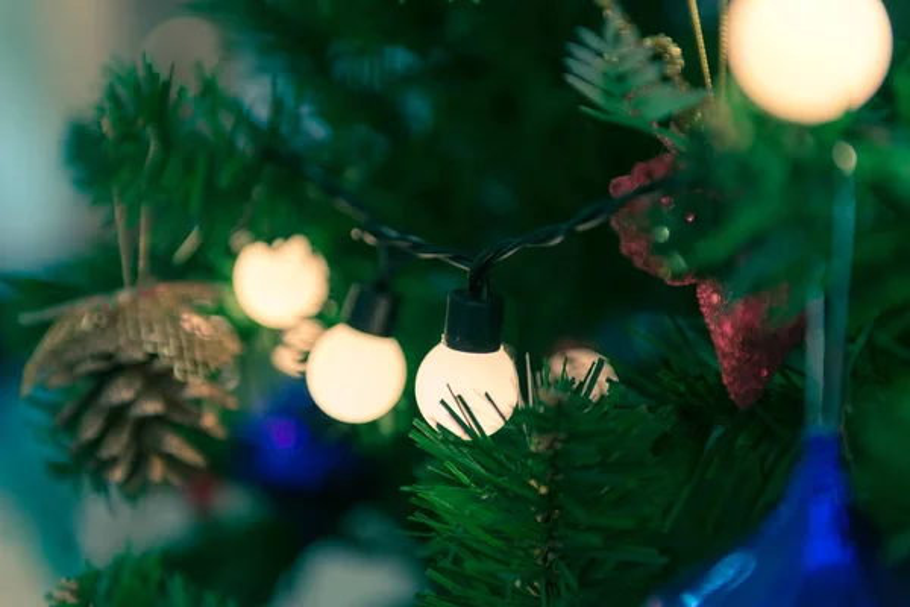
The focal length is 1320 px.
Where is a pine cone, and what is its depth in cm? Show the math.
Location: (140, 383)
Endpoints: (82, 462), (211, 287)
Apparent size = √((211 − 82)² + (462 − 287)²) = 217 px
Physical size ≈ 5.7 cm
Depth = focal length × physical size ÷ apparent size = 1320 × 5.7 ÷ 217 = 34.7 cm
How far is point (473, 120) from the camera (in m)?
0.334
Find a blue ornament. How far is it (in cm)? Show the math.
Location: (291, 448)
Endpoints: (247, 424), (351, 474)
Apparent size = √((351 − 247)² + (474 − 424)²) = 115 px
Physical size ≈ 3.6 cm
Depth = focal length × physical size ÷ apparent size = 1320 × 3.6 ÷ 115 = 41.3 cm
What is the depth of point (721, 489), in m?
0.269
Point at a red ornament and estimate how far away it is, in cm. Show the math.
Location: (722, 317)
Endpoints: (616, 178), (771, 375)
Apparent size = √((771 − 616)² + (375 − 178)²) = 251 px
Physical size ≈ 4.5 cm
Depth = focal length × physical size ÷ apparent size = 1320 × 4.5 ÷ 251 = 23.7 cm
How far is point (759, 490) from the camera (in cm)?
26.7
